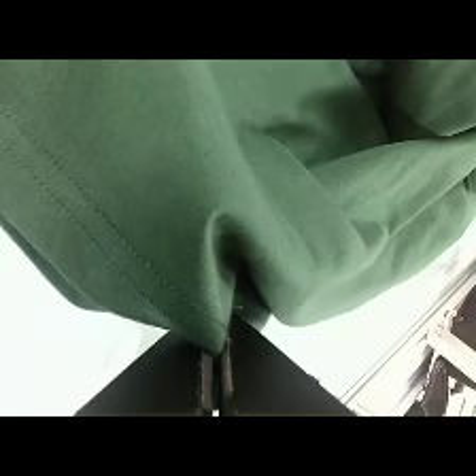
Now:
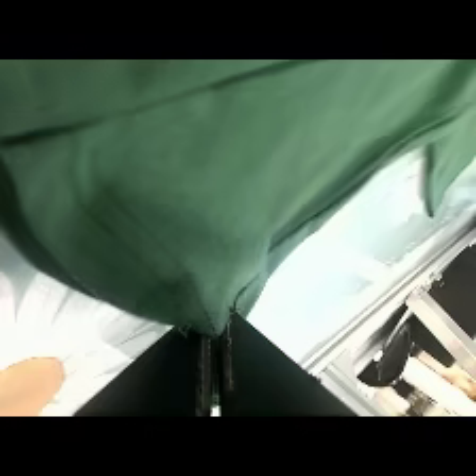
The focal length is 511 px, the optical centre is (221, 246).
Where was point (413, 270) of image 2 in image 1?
[428, 311]
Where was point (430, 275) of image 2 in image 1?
[445, 313]
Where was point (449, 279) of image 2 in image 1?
[468, 313]
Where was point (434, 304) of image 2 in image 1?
[457, 342]
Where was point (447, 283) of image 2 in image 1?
[466, 317]
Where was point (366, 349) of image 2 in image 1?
[407, 391]
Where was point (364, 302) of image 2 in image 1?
[381, 347]
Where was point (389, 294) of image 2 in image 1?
[409, 336]
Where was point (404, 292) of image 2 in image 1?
[421, 331]
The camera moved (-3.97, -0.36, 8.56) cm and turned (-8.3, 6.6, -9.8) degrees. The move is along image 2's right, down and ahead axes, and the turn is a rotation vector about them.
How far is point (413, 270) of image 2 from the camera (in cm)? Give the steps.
Match in image 1: (428, 311)
Lens distortion: small
Corrected for the turn = (428, 311) rotated by (8.3, -6.6, 9.8) degrees = (353, 264)
Disparity in x = 353 - 413 = -60 px
Pixels from centre = 353 - 221 = 132 px
Depth = (focal length · move right - pixels from centre · move ahead) / disparity = (511 · (-3.97) - 132 · 8.56) / (-60) = (-2028.67 - 1129.92) / (-60) = -3158.59 / (-60) = 52.6 cm
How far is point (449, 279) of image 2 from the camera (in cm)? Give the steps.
Match in image 1: (468, 313)
Lens distortion: small
Corrected for the turn = (468, 313) rotated by (8.3, -6.6, 9.8) degrees = (389, 271)
Disparity in x = 389 - 449 = -60 px
Pixels from centre = 389 - 221 = 168 px
Depth = (focal length · move right - pixels from centre · move ahead) / disparity = (511 · (-3.97) - 168 · 8.56) / (-60) = (-2028.67 - 1438.08) / (-60) = -3466.75 / (-60) = 57.8 cm
